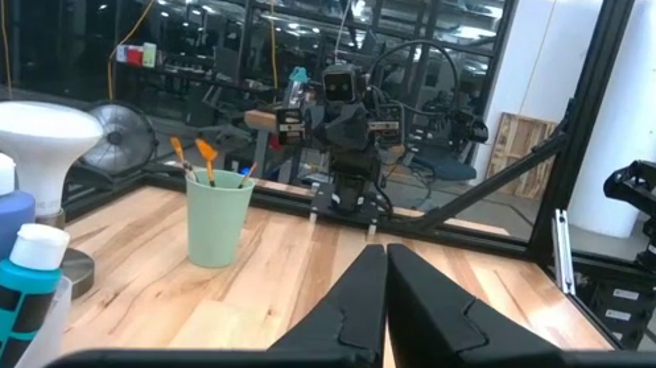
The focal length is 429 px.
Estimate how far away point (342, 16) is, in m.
4.17
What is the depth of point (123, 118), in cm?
296.1
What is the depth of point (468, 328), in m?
0.06
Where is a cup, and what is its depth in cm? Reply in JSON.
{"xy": [219, 218], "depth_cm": 50.2}
